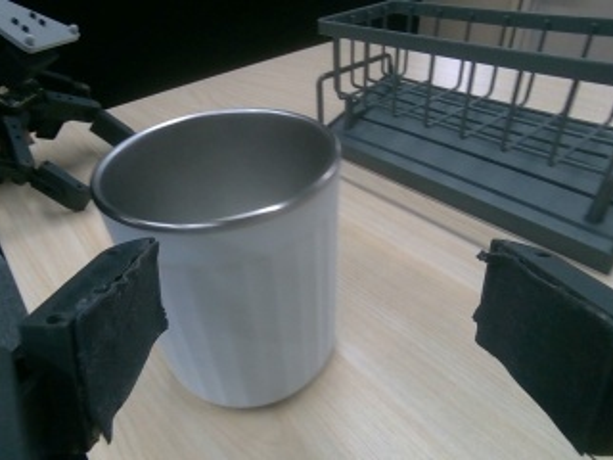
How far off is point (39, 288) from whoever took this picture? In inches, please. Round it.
10 inches
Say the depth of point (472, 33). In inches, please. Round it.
68 inches
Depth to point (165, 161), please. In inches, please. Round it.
7 inches
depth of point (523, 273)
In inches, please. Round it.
3 inches
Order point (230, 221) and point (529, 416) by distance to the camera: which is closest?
point (230, 221)
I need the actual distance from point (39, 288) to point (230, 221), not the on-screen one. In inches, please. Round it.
8 inches
